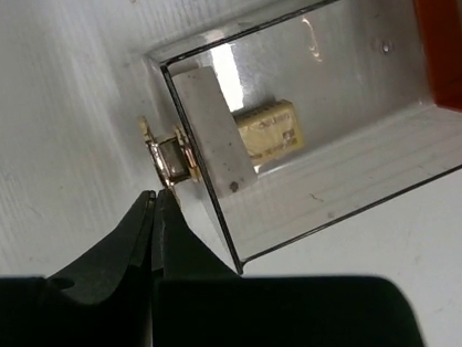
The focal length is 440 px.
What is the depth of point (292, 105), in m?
0.20
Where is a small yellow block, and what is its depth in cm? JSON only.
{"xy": [270, 130], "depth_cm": 19.5}
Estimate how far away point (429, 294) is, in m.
0.26
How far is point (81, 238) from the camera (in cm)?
21.2
